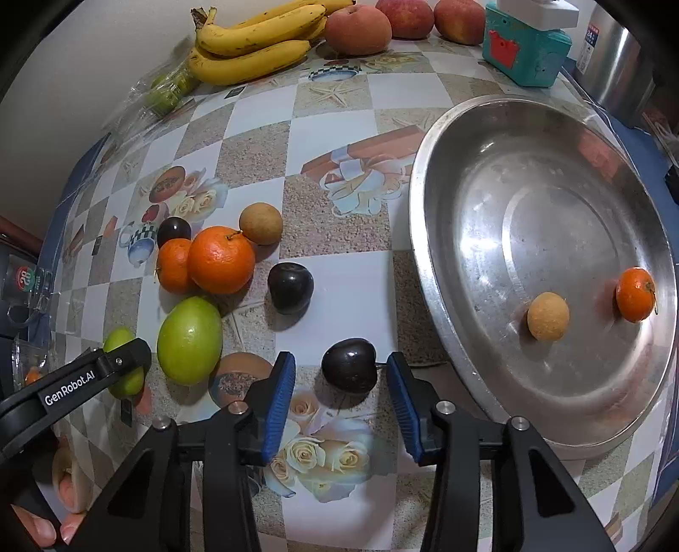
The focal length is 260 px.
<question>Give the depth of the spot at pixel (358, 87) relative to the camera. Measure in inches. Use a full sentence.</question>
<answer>Looking through the camera, the spot at pixel (358, 87) is about 6.9 inches away.</answer>
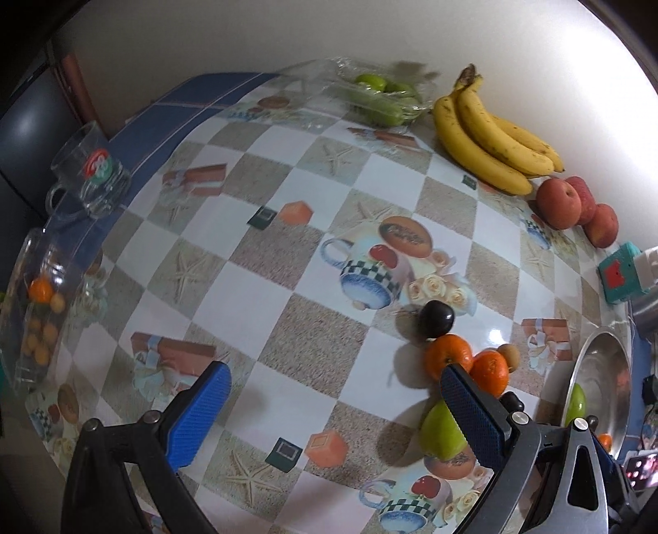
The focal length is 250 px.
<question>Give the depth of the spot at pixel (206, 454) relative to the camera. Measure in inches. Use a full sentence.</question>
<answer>Looking through the camera, the spot at pixel (206, 454) is about 5.8 inches away.</answer>
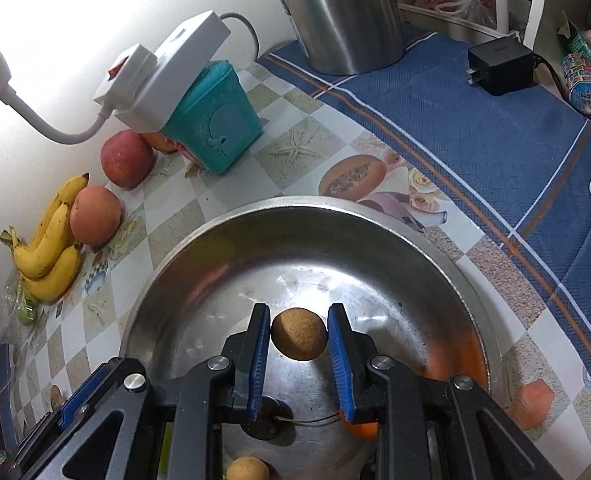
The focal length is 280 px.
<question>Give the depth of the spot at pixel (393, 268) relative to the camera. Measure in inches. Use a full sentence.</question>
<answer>Looking through the camera, the spot at pixel (393, 268) is about 5.5 inches away.</answer>
